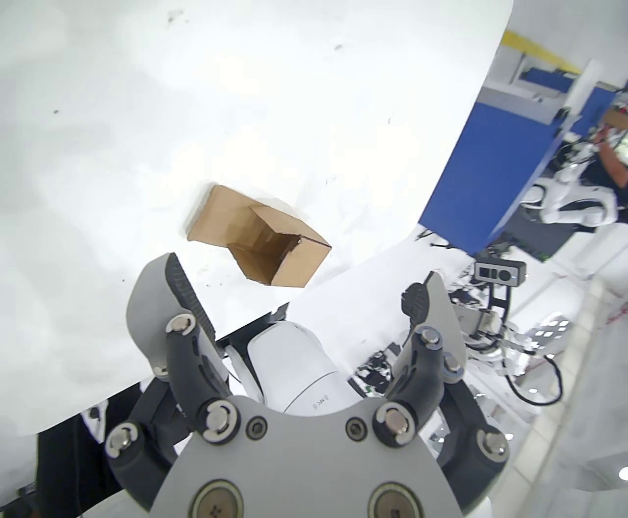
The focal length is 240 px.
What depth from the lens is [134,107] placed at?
0.600 ft

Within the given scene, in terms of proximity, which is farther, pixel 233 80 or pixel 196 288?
pixel 196 288

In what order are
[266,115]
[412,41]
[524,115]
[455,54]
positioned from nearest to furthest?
[266,115]
[412,41]
[455,54]
[524,115]

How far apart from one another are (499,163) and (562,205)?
1355 millimetres

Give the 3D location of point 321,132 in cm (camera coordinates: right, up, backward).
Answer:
(2.1, 17.9, -31.2)

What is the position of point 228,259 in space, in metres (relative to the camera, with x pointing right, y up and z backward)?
(-0.116, 0.008, -0.354)

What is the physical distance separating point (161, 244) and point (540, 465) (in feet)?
25.03

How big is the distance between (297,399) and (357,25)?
63.8 cm

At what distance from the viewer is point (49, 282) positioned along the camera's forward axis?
0.719ft

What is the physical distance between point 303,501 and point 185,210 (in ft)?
0.93

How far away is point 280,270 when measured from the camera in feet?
1.01

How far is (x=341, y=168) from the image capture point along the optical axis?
380 millimetres

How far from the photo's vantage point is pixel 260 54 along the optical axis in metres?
0.21

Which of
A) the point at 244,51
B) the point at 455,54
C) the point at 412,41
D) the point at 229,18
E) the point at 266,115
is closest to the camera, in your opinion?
the point at 229,18

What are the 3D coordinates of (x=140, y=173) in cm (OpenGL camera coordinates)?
(-15.7, 8.6, -21.5)

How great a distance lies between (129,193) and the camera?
220 mm

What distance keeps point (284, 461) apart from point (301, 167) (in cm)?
33.2

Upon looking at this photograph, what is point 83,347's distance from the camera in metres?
0.29

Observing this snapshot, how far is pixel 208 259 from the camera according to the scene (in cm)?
33.1

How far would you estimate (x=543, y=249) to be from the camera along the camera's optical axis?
4.74 meters

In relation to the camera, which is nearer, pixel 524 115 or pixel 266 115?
pixel 266 115

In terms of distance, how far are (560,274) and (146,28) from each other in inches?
317.41

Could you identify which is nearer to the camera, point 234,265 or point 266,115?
point 266,115
